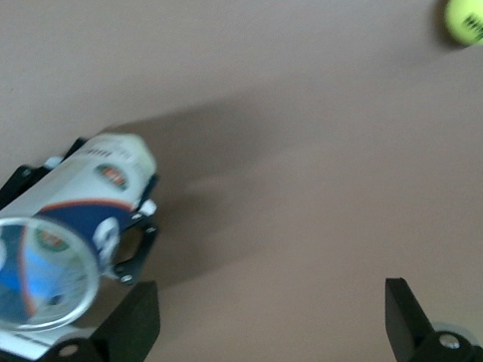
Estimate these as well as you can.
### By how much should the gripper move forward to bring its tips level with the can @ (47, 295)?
Roughly 8.0cm ahead of the tips.

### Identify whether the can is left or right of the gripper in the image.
Should be left.

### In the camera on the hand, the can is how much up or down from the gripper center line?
Moving 4.7cm down aligns it.

